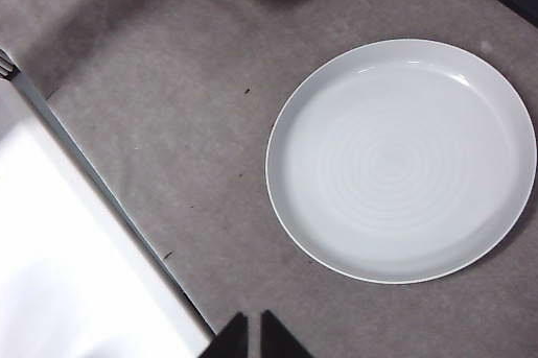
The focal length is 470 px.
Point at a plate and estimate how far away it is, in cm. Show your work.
Position in the image: (402, 148)
Endpoints: (266, 161), (535, 161)
Size in the image = 535 - 266 = 269 px
Actual size ≈ 18.5 cm
Distance from the camera = focal length · actual size / size in the image = 470 · 18.5 / 269 = 32.3 cm
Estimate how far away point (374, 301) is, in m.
0.335
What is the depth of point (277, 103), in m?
0.400
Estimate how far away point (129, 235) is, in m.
0.414
